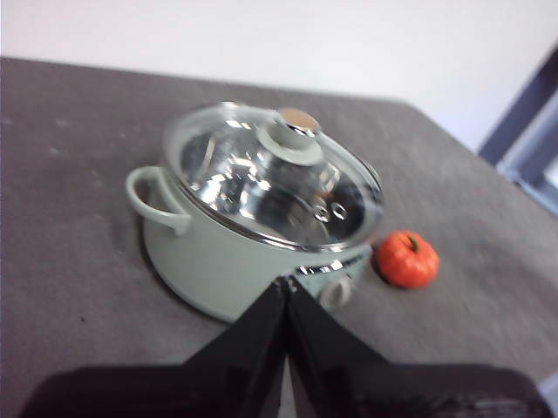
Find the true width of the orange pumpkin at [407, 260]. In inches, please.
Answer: Approx. 3.2 inches
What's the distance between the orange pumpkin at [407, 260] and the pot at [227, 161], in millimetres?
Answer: Approx. 264 millimetres
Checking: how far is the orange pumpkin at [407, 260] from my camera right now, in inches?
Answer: Approx. 20.4 inches
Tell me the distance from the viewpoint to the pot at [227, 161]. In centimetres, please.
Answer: Approx. 48.6 centimetres
